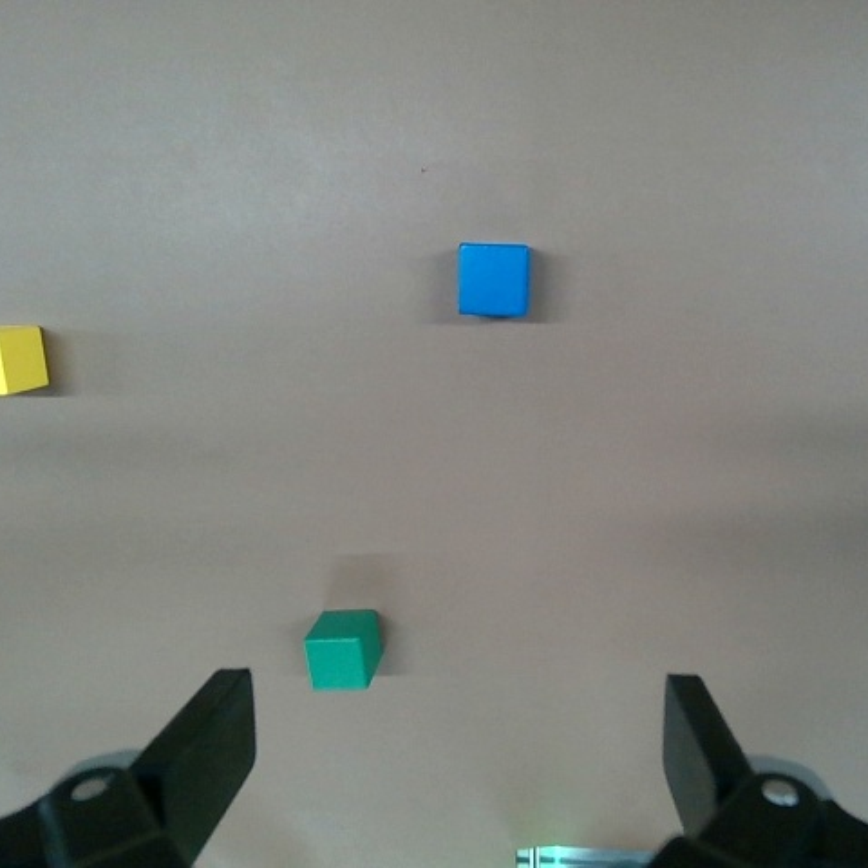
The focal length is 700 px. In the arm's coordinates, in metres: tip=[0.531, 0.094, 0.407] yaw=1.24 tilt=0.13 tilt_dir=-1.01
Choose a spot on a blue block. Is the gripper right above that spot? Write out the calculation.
Blue block: pixel (494, 270)
Where the gripper would land: (534, 401)
Gap right in the picture: about -0.025 m
Gap up in the picture: about 0.104 m
Picture right, in the arm's axes = (cos(yaw), sin(yaw)) = (cos(1.24), sin(1.24)) = (0.325, 0.946)
Picture up, in the arm's axes = (-sin(yaw), cos(yaw)) = (-0.946, 0.325)
Move = gap right * picture right + gap up * picture up = -0.025 * (0.325, 0.946) + 0.104 * (-0.946, 0.325) = (-0.107, 0.010) m
New position = tip + move = (0.531, 0.094) + (-0.107, 0.010) = (0.424, 0.104) m
Distance to move = sqrt((-0.107)^2 + 0.010^2) = 0.107 m
Lined up (within 0.02 m)? 0.107 >= 0.02, so no
